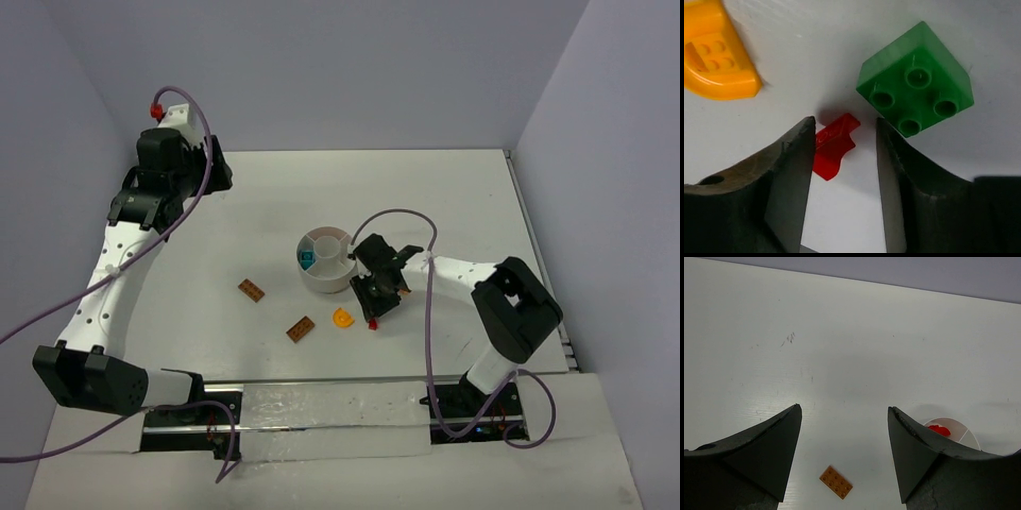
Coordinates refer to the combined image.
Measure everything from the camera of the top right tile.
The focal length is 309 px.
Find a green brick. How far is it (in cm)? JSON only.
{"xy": [916, 90], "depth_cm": 11.0}
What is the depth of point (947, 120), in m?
0.141
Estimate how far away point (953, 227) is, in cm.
3.7
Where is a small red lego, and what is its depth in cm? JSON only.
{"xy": [834, 146], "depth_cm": 14.4}
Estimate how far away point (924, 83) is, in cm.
10.5
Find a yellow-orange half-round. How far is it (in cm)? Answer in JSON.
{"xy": [705, 57], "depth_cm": 13.4}
